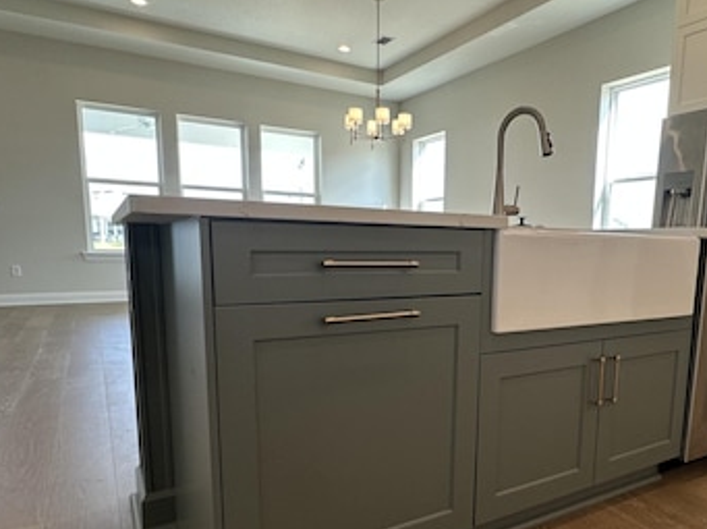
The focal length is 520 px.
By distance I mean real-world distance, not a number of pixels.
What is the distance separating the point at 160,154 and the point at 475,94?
12.9 ft

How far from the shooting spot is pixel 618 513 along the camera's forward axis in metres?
1.51

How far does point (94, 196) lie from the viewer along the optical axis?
22.5 ft

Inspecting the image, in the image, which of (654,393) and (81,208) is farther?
(81,208)

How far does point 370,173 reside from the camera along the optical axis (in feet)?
26.9

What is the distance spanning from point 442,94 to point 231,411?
675cm

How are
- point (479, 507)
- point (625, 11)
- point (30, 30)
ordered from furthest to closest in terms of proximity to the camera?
point (30, 30), point (625, 11), point (479, 507)

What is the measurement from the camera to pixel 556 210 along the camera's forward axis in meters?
5.22

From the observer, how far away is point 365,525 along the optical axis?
1.18 meters

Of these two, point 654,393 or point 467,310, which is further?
point 654,393

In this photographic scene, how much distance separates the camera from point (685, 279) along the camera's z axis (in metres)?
1.64

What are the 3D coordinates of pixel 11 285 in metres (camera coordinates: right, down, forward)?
(-3.67, 0.32, 6.48)

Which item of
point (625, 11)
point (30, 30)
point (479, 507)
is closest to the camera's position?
point (479, 507)

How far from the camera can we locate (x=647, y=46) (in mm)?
4292

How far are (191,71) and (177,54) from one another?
0.33 metres

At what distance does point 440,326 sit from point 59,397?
97.5 inches

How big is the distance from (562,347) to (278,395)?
0.84m

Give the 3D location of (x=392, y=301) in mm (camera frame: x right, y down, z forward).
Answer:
(102, 94, 1183)

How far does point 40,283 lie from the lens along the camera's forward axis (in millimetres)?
6592

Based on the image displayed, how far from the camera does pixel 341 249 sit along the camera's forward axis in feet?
3.70

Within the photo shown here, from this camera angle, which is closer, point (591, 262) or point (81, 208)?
point (591, 262)

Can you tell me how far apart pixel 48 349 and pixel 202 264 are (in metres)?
3.70

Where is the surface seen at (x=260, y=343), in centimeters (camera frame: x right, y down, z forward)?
(-17, 17, 106)
